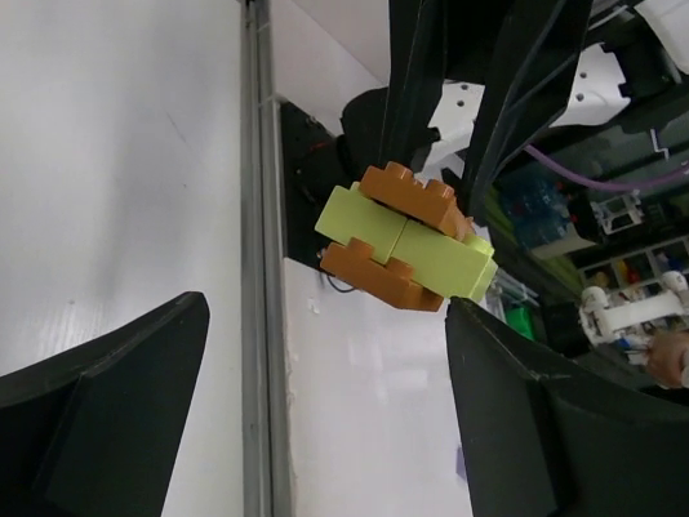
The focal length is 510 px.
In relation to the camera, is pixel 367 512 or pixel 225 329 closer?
pixel 225 329

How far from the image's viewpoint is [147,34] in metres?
0.441

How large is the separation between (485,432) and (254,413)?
0.316m

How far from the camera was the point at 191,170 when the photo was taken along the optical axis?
0.427m

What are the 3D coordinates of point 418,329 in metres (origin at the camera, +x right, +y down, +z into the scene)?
(0.094, 0.090, 0.647)

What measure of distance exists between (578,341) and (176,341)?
95.1cm

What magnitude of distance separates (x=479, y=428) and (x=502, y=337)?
22 millimetres

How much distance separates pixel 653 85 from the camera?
445 mm

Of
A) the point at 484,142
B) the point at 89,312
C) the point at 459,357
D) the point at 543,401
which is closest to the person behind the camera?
the point at 543,401

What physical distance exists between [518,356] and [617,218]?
3773 mm

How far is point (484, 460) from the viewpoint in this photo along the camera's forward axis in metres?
0.108

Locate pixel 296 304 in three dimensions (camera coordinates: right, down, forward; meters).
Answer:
(-0.044, 0.042, 0.465)

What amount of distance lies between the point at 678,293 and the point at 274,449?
0.777m

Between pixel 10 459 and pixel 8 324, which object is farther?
pixel 8 324

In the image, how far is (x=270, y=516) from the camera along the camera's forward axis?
14.74 inches

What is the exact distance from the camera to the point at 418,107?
200 millimetres

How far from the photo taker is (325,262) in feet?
0.566

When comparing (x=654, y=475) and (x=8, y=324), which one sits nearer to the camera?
(x=654, y=475)

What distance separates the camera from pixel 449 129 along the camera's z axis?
1.470ft

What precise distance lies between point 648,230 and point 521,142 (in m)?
3.802

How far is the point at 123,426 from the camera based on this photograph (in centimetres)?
9.6

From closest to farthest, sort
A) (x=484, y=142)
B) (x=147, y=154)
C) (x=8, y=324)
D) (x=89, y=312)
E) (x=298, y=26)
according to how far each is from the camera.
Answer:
(x=484, y=142), (x=8, y=324), (x=89, y=312), (x=147, y=154), (x=298, y=26)

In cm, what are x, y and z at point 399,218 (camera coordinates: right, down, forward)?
(1.9, -1.4, 17.6)
